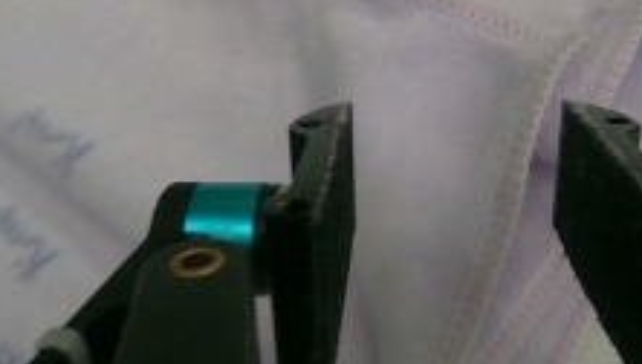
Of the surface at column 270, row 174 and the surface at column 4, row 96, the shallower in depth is the surface at column 270, row 174.
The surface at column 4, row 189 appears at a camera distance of 0.176 m.
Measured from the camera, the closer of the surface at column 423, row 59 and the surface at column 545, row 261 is the surface at column 545, row 261.
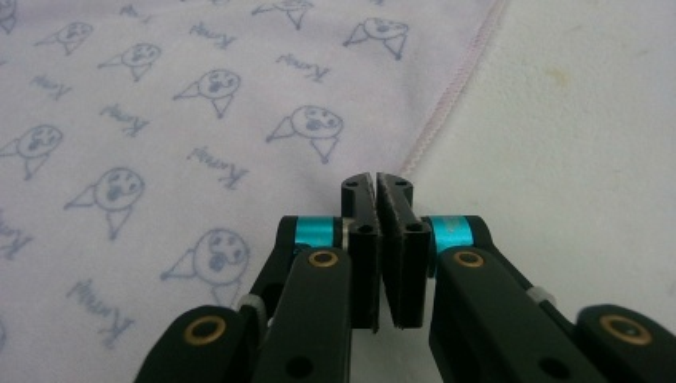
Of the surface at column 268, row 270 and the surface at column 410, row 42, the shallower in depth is the surface at column 268, row 270.
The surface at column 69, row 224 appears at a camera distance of 0.128 m.
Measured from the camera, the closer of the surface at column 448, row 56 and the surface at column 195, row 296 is the surface at column 195, row 296.
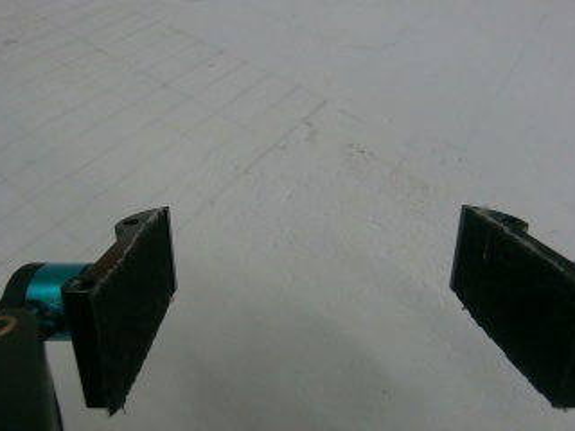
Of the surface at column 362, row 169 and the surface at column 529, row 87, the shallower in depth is the surface at column 362, row 169.
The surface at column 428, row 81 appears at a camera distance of 0.237 m.
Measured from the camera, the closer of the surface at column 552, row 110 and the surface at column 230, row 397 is the surface at column 230, row 397.
